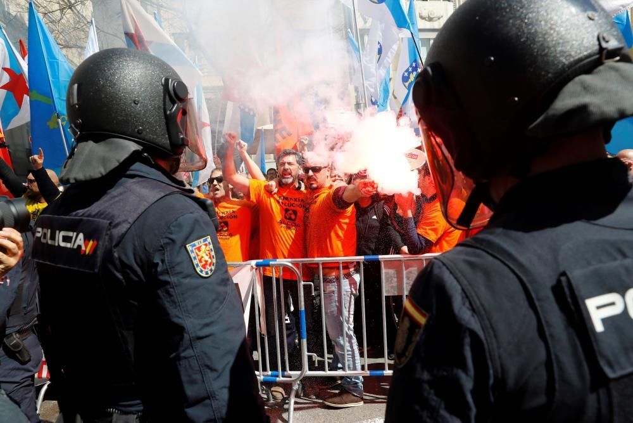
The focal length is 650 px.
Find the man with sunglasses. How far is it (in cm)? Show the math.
Pixel: (337, 283)
Opposite edges: (322, 160), (349, 405)
Span in pixels = sqrt((349 - 322)^2 + (405 - 160)^2) = 246 px
True span: about 156.1 cm
Depth = focal length * true span / span in pixels = 650 * 156.1 / 246 = 412.5 cm
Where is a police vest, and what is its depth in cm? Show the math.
Pixel: (94, 292)
Opposite edges: (82, 404), (105, 195)
Span in pixels = sqrt((105 - 82)^2 + (404 - 195)^2) = 210 px
True span: about 63.6 cm
Depth = focal length * true span / span in pixels = 650 * 63.6 / 210 = 196.9 cm
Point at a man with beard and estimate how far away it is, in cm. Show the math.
Pixel: (275, 239)
Opposite edges: (235, 134), (283, 395)
Span in pixels = sqrt((283 - 235)^2 + (395 - 134)^2) = 265 px
True span: about 178.7 cm
Depth = focal length * true span / span in pixels = 650 * 178.7 / 265 = 438.3 cm
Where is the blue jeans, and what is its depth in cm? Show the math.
Pixel: (336, 326)
Opposite edges: (336, 276), (352, 393)
Span in pixels = sqrt((352 - 336)^2 + (393 - 276)^2) = 118 px
True span: about 72.6 cm
Depth = focal length * true span / span in pixels = 650 * 72.6 / 118 = 399.9 cm
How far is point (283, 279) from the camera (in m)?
4.138
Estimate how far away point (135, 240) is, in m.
1.912
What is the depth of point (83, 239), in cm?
195.0
